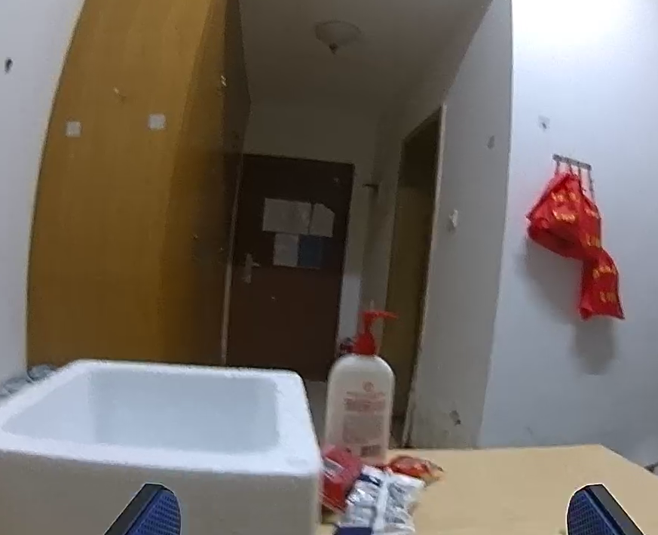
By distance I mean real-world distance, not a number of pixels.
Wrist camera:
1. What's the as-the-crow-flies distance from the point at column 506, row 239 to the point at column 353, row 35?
Estimated: 1.85 meters.
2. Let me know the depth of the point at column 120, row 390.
Roughly 0.31 meters.
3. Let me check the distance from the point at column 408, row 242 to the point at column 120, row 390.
It comes to 2.97 meters.
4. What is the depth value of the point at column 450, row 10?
About 2.32 meters from the camera.
